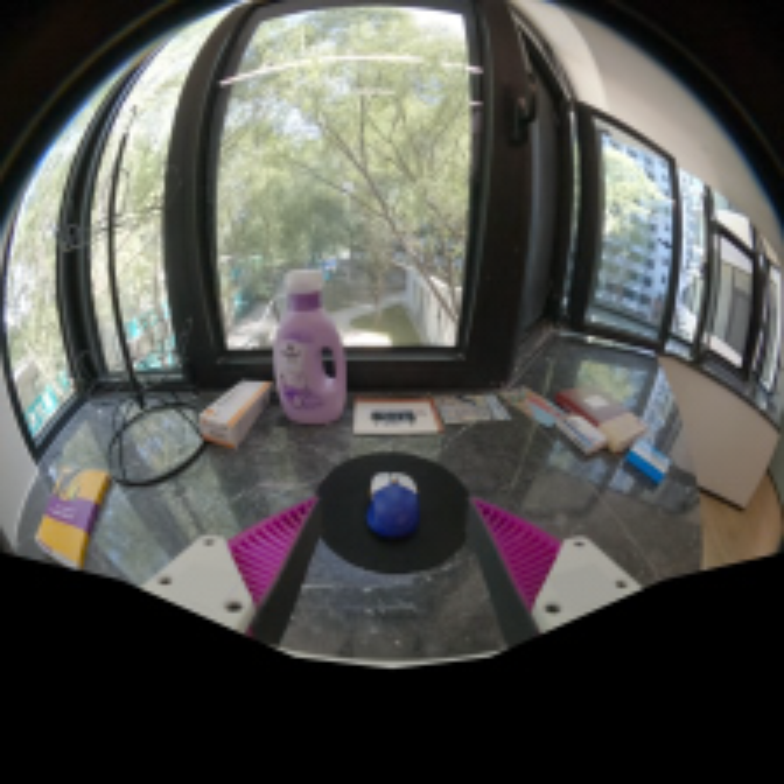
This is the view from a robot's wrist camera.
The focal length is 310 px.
I need the width of the pink bottle located at (x=309, y=397). Measure in centimetres.
A gripper closing on the pink bottle located at (x=309, y=397) needs an opening of about 11.4 centimeters.
Find the depth of the pink bottle located at (x=309, y=397). Measure in centimetres.
Along the camera's viewing axis, the pink bottle located at (x=309, y=397) is 52.2 centimeters out.
